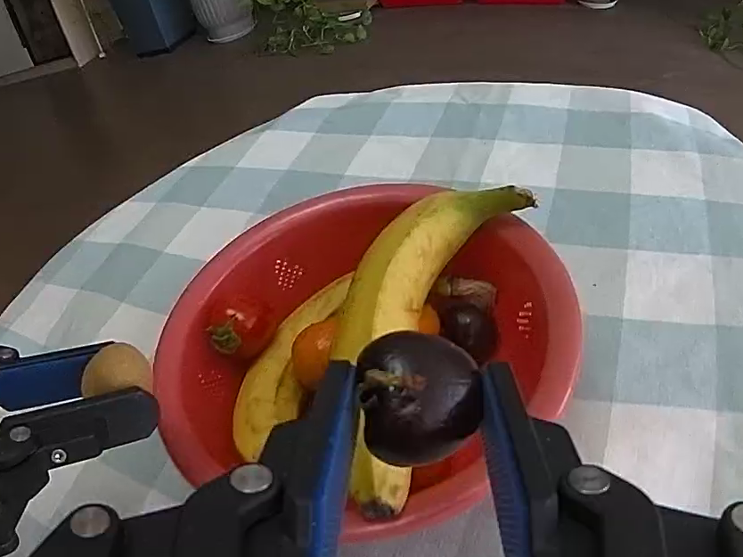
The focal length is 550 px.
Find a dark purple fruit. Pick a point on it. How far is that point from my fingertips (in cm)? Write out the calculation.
Where the fingertips would meet: at (420, 389), depth ≈ 12.9 cm
Dark purple fruit: at (420, 398), depth ≈ 10.8 cm
Forward = object depth - fingertip depth = 10.8 - 12.9 = -2.1 cm
Right of the fingertips ≈ 0.0 cm
Down from the fingertips ≈ -0.4 cm
Straight-line distance = sqrt(forward^2 + right^2 + down^2) = sqrt((-2.1)^2 + 0.0^2 + (-0.4)^2) = 2.1 cm
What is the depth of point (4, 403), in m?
0.15
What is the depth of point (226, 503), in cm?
7.2
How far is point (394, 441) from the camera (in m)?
0.11
